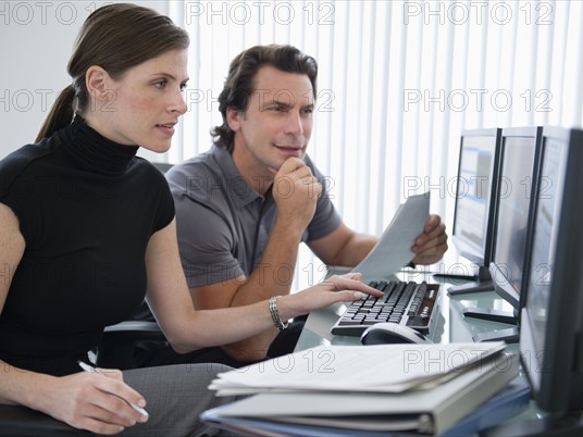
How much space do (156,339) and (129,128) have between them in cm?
52

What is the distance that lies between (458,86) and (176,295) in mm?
2349

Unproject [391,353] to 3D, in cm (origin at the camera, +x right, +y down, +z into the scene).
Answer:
(12, 16, 89)

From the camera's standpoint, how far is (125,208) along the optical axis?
56.6 inches

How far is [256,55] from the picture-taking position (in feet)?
6.91

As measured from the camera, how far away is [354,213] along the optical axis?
11.8 feet

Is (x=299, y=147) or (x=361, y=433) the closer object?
(x=361, y=433)

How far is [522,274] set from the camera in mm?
1240

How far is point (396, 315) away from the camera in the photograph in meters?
1.46

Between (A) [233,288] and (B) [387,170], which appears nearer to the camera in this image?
(A) [233,288]

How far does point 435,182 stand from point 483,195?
67.3 inches

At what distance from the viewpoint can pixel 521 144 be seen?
1.50m

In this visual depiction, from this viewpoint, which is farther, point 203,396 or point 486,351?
point 203,396

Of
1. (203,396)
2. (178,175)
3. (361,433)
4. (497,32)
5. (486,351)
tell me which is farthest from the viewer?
(497,32)

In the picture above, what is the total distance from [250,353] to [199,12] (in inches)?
93.4

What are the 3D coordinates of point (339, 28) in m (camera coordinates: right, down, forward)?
(0.23, -0.91, 3.52)

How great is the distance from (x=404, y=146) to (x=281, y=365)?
2793 millimetres

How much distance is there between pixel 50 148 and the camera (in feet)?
4.44

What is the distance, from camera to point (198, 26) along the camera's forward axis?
3635 millimetres

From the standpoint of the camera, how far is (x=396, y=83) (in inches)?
138

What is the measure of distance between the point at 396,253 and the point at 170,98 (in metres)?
0.86

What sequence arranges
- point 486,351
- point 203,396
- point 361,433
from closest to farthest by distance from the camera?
point 361,433 < point 486,351 < point 203,396

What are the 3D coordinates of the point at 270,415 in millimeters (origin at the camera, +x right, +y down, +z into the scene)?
(-21, 193, 715)
